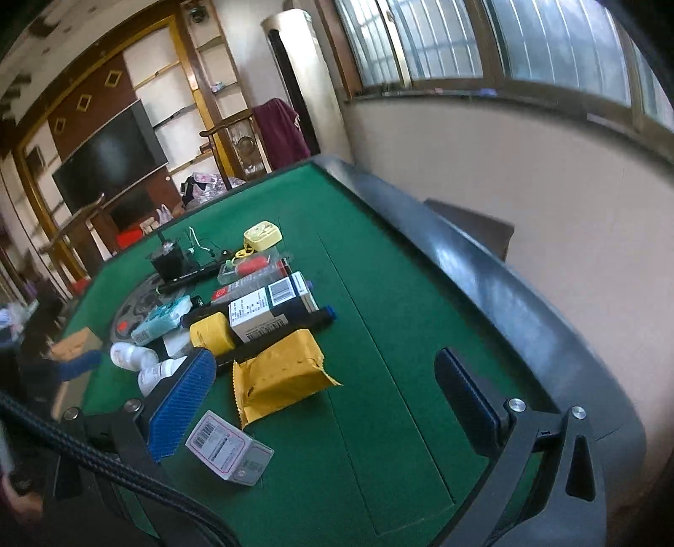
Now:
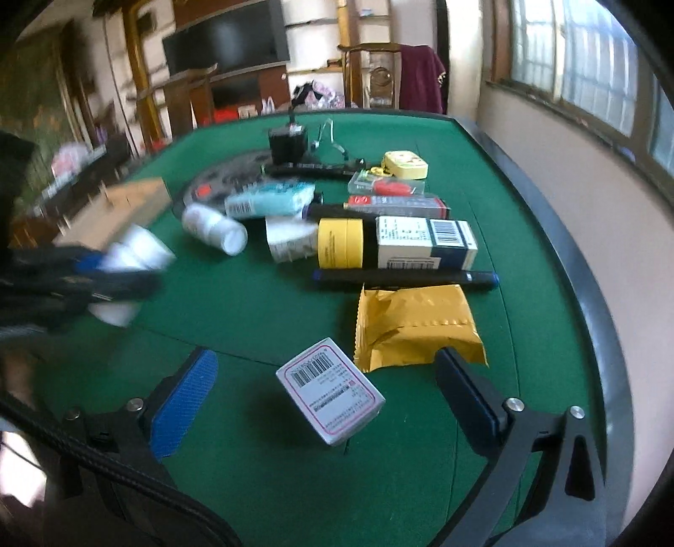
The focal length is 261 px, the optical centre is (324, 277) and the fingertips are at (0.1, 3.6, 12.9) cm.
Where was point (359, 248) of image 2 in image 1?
[222, 335]
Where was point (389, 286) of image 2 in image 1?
[255, 353]
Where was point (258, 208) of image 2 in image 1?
[152, 332]
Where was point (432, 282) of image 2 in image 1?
[281, 337]
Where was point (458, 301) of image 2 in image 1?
[298, 344]
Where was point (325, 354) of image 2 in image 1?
[209, 421]
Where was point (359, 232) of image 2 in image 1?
[217, 323]
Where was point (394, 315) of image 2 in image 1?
[253, 376]
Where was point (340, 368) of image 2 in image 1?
[219, 428]
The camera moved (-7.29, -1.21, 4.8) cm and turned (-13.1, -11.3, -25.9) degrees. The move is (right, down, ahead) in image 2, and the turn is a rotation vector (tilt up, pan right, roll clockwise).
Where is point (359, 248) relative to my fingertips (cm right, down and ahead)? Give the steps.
Same point in image 1: (222, 335)
Lens distortion: too large to triangulate
Depth: about 17.5 cm
Right of the camera = (x - centre x) * depth / focal length = (359 - 324) * 17.5 / 261 = 2.3 cm
Down from the camera = (y - centre y) * depth / focal length = (248 - 277) * 17.5 / 261 = -1.9 cm
From the fingertips = (right, down, depth) - fingertips = (2.3, -1.9, 17.5) - (0.1, 3.6, 12.9) = (2.2, -5.5, 4.6) cm
Between the fingers? no
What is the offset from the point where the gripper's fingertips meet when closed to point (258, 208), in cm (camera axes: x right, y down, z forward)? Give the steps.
Same point in image 1: (152, 332)
Lens distortion: too large to triangulate
Depth: about 21.4 cm
Right of the camera: about -5.7 cm
Down from the camera: about -6.0 cm
From the fingertips = (right, down, depth) - fingertips = (-5.7, -6.0, 21.4) - (0.1, 3.6, 12.9) = (-5.8, -9.6, 8.5) cm
Between the fingers? no
